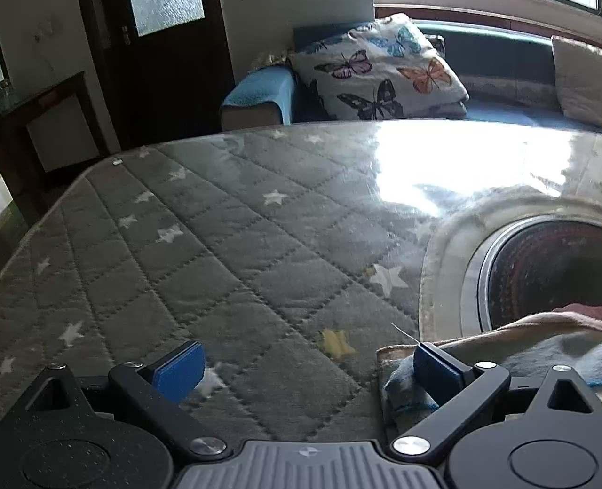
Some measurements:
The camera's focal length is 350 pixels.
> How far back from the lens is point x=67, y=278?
0.272 m
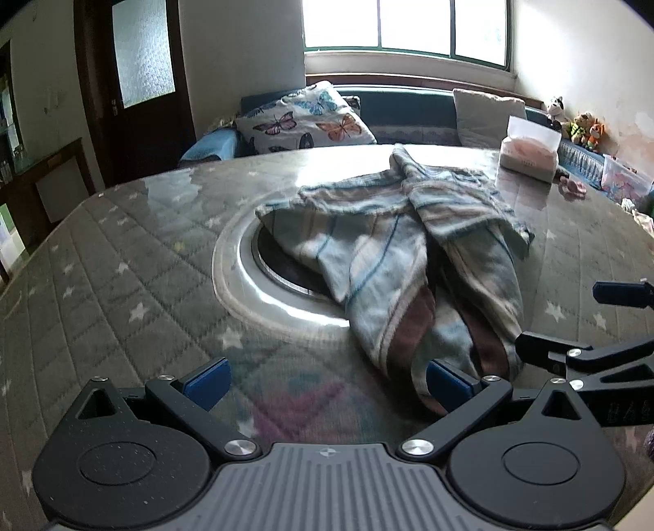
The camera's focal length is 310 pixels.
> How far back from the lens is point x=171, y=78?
1.640 m
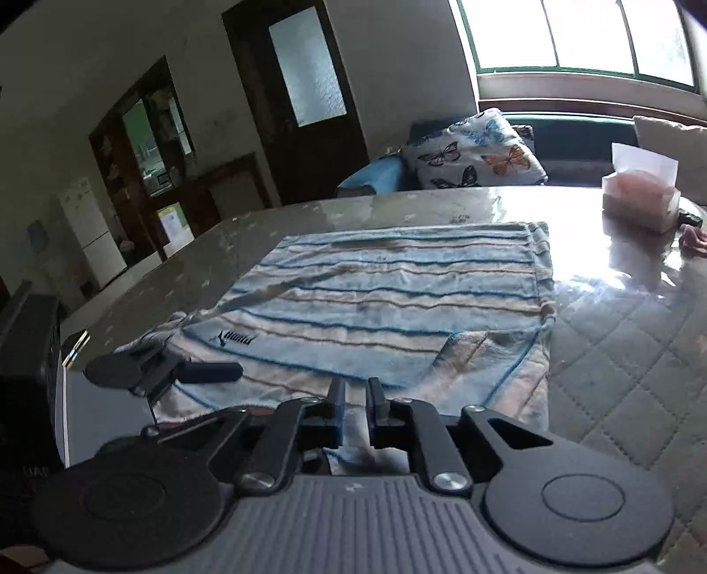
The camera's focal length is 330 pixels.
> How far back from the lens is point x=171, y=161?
2.958 m
